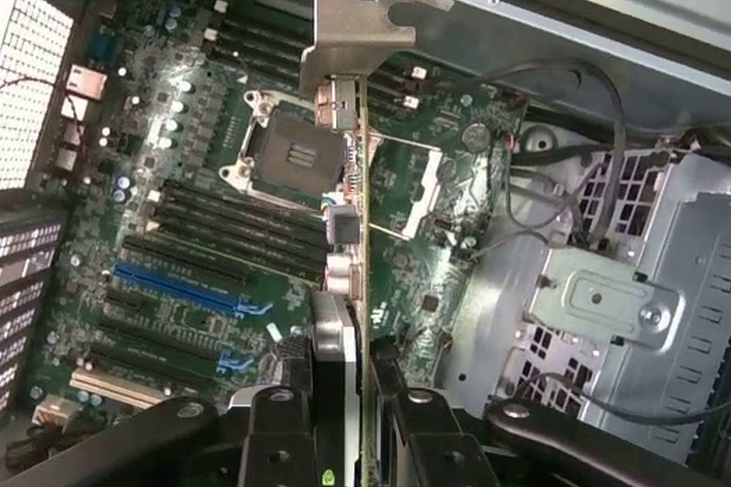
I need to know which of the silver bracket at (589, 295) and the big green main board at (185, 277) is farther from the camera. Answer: The farther one is the big green main board.
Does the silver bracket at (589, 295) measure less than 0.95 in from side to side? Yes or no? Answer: No
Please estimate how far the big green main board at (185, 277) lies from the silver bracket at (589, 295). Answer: They're about 26.1 cm apart.
